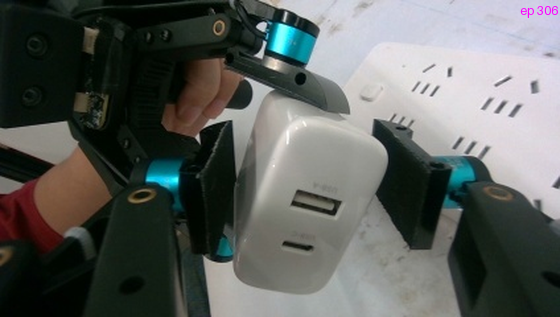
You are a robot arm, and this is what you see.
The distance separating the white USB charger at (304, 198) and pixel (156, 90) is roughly 10.4 cm.
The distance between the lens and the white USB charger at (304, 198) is 7.2 cm.
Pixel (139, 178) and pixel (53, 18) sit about 8.4 cm from each other.
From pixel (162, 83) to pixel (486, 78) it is 16.8 cm.
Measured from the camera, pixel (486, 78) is 15.2 cm away.
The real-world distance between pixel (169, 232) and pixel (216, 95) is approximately 12.1 cm.
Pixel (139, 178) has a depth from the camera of 7.9 cm.
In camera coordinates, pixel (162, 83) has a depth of 14.1 cm.
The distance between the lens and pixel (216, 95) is 16.8 cm.
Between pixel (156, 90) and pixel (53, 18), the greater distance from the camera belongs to pixel (156, 90).
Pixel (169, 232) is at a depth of 6.0 cm.
